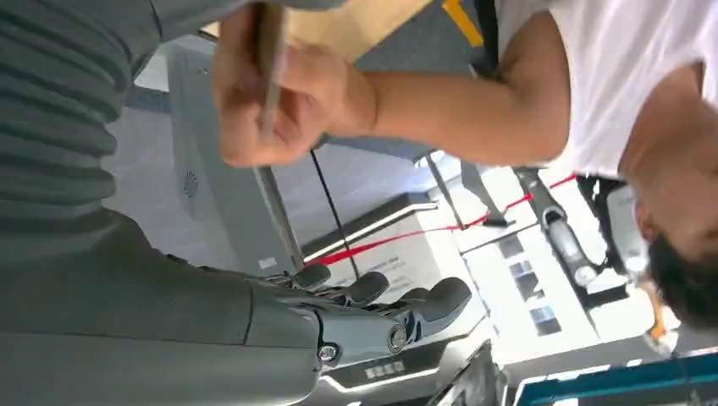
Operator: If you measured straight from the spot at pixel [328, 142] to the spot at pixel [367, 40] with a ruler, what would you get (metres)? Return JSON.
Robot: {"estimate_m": 2.33}
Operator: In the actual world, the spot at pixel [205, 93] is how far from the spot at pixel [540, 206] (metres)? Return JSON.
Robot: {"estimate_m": 1.48}
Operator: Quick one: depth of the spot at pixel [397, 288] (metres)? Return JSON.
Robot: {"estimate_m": 5.60}
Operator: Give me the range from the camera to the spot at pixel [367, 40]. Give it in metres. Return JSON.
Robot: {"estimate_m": 0.48}
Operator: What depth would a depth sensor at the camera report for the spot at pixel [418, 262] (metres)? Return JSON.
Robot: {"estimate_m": 5.57}
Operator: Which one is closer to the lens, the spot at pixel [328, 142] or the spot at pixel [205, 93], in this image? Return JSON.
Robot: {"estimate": "spot at pixel [205, 93]"}
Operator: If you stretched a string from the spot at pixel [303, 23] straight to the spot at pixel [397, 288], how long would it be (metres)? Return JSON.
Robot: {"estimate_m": 5.43}
